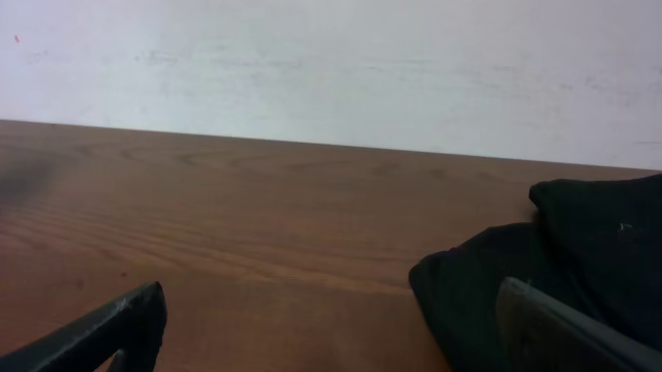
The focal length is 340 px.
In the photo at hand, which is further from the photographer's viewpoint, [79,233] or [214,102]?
[214,102]

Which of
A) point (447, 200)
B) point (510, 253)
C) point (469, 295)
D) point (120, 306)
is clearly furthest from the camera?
point (447, 200)

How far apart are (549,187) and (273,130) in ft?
1.436

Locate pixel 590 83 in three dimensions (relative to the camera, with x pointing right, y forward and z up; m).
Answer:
(0.391, 0.495, 0.151)

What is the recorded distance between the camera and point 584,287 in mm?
307

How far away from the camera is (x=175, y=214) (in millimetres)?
427

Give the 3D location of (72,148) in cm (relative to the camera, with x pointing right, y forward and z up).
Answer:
(-45.6, 59.5, 6.5)

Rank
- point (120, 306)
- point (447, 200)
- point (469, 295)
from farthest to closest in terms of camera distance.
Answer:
point (447, 200) > point (469, 295) > point (120, 306)

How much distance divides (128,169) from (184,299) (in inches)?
12.34

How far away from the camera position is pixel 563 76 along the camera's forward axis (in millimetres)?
497

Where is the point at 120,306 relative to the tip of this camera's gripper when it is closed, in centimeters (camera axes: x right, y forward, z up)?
(-4.9, -1.6, 0.6)

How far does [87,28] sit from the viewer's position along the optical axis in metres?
0.581

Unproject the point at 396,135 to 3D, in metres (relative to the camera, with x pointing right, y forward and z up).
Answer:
(0.119, 0.584, 0.085)

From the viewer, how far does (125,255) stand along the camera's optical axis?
359 mm

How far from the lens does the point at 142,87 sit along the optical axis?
24.37 inches

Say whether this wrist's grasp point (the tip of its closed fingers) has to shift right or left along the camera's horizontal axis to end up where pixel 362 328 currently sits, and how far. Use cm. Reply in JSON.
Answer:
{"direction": "right", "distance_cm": 3.0}

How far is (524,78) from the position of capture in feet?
1.659

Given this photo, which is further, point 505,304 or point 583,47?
point 583,47

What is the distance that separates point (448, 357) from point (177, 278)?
25.7cm

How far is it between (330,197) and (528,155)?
0.356 metres

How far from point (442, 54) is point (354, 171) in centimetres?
22.2

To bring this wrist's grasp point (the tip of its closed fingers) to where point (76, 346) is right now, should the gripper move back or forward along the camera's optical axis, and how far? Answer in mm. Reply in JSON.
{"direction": "back", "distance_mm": 29}

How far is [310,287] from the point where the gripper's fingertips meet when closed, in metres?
0.238

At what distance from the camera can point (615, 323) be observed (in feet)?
0.893

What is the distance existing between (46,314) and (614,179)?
0.737m

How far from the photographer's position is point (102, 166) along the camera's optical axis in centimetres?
53.4

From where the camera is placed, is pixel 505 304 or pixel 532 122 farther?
pixel 532 122
